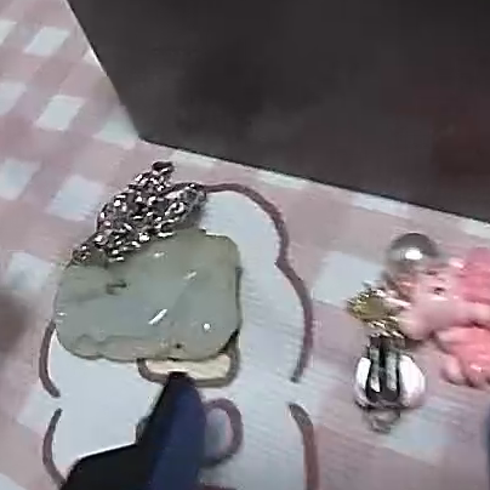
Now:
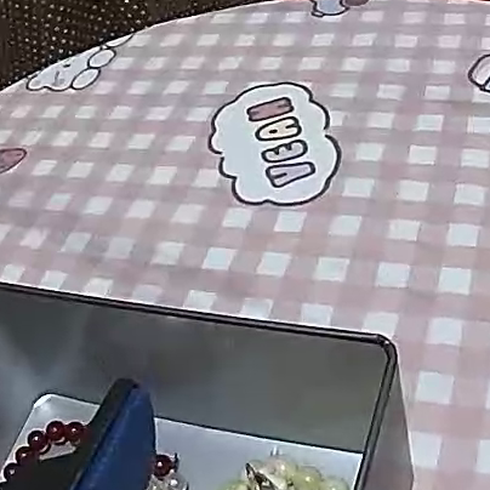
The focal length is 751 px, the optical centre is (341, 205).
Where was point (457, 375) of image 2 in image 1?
out of view
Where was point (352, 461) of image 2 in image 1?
out of view
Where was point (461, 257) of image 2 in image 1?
out of view
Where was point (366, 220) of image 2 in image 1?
out of view
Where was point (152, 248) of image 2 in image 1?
out of view
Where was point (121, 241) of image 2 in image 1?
out of view
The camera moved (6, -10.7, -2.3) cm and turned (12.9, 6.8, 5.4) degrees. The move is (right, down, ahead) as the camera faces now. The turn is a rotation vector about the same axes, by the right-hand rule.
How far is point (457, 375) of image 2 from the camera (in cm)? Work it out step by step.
Same point in image 1: out of view, so can't triangulate
Depth by eye ≈ 25.1 cm
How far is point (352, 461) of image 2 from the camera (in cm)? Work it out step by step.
Same point in image 1: out of view, so can't triangulate
Depth by eye ≈ 22.8 cm
